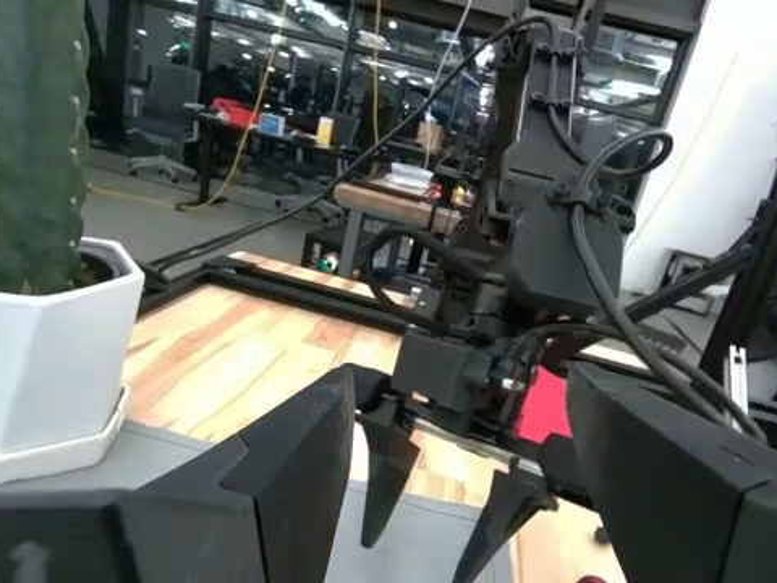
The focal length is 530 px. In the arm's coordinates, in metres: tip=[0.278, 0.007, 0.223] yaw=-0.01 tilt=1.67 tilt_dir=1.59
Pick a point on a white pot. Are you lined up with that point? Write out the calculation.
White pot: pixel (13, 357)
Where the gripper would land, going straight down: below the image
Offset right in the image ≈ -0.226 m
Offset up in the image ≈ 0.191 m
Image right, in the arm's axes = (cos(yaw), sin(yaw)) = (cos(-0.01), sin(-0.01)) = (1.000, -0.010)
Image up, in the arm's axes = (-sin(yaw), cos(yaw)) = (0.010, 1.000)
Move = offset right × image right + offset up × image up = -0.226 × (1.000, -0.010) + 0.191 × (0.010, 1.000) = (-0.224, 0.193) m
Goal = tip + move = (0.278, 0.007) + (-0.224, 0.193) = (0.054, 0.200) m
Distance to move = √((-0.224)² + 0.193²) = 0.296 m
Lined up (within 0.02 m)? 0.296 ≥ 0.02, so no
